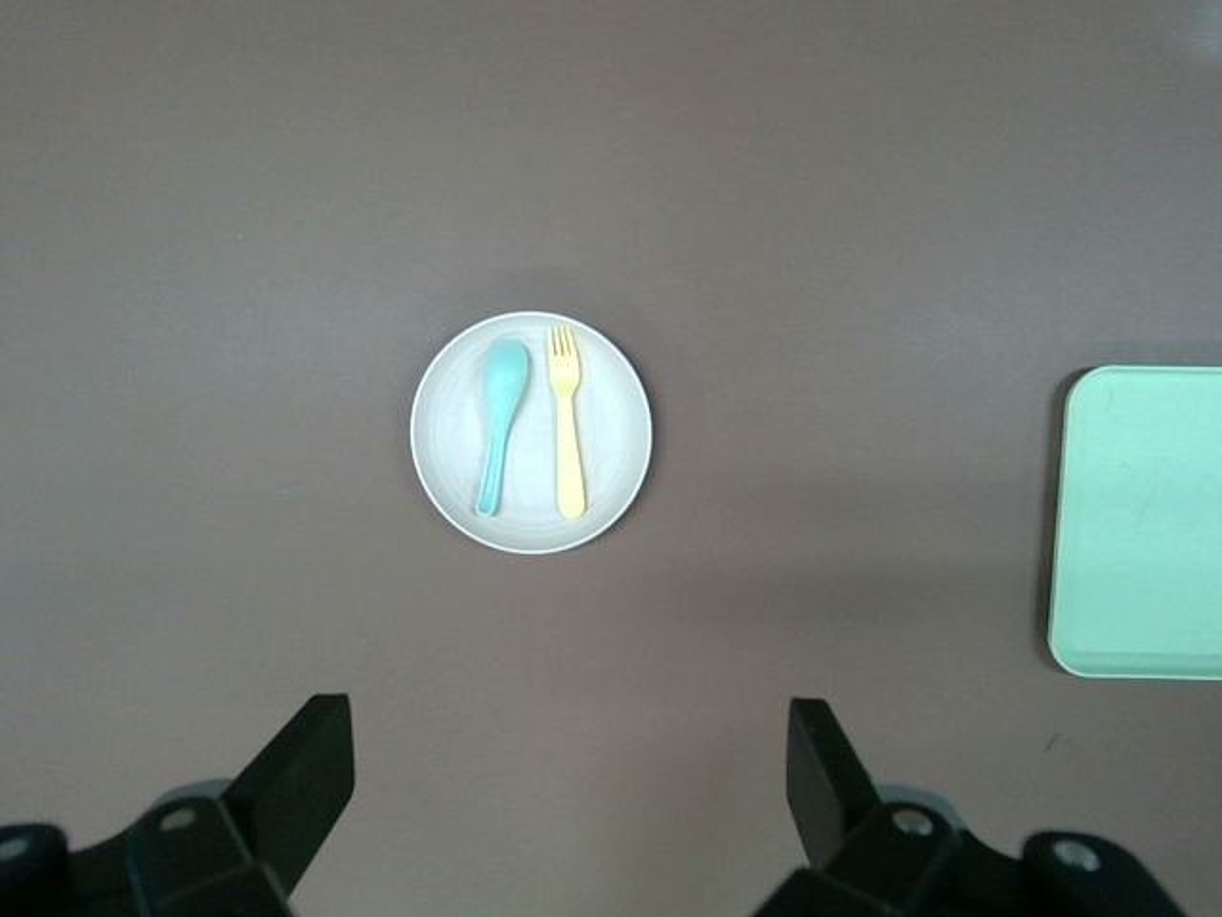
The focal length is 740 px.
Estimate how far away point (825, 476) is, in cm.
62.3
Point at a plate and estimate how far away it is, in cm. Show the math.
Position in the image: (608, 402)
Edges: (530, 312), (530, 553)
Size in pixels = 553 − 312 = 241 px
Physical size ≈ 20.0 cm
Depth = focal length × physical size / size in pixels = 740 × 20.0 / 241 = 61.4 cm
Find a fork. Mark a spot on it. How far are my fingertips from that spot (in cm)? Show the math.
Where the fingertips would meet: at (570, 746), depth ≈ 16.4 cm
Fork: at (562, 348), depth ≈ 61.3 cm
Forward = object depth − fingertip depth = 61.3 − 16.4 = 44.9 cm
Right of the fingertips ≈ -3.5 cm
Down from the fingertips ≈ -16.0 cm
Total distance = √(forward² + right² + down²) = √(44.9² + (-3.5)² + (-16.0)²) = 47.8 cm
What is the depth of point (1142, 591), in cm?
62.1
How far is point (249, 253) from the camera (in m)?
0.612
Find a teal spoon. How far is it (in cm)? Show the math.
Position in the image: (506, 362)
Edges: (485, 516), (510, 341)
Size in pixels = √((510 − 485)² + (516 − 341)²) = 177 px
Physical size ≈ 14.8 cm
Depth = focal length × physical size / size in pixels = 740 × 14.8 / 177 = 61.9 cm
